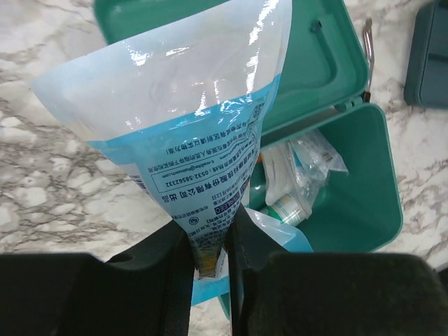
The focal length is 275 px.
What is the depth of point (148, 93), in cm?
8.5
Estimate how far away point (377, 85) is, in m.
0.405
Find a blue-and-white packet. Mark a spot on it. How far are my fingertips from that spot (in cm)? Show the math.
Where the fingertips would meet: at (213, 205), depth ≈ 14.9 cm
Blue-and-white packet: at (203, 140), depth ≈ 8.5 cm
Forward = object depth − fingertip depth = 8.5 − 14.9 = -6.4 cm
Right of the fingertips ≈ 0.0 cm
Down from the fingertips ≈ -2.8 cm
Total distance = √(forward² + right² + down²) = √((-6.4)² + 0.0² + (-2.8)²) = 7.0 cm
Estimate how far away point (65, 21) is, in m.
0.278
